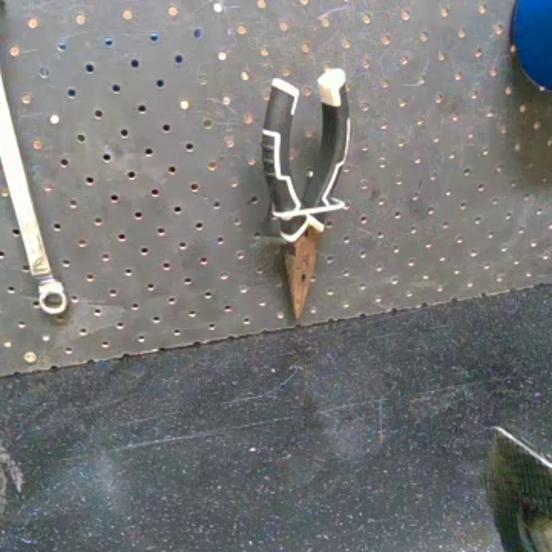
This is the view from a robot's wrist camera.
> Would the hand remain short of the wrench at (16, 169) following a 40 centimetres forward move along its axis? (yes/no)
No
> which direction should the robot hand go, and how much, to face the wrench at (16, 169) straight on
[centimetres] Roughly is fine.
left by 14, up by 0
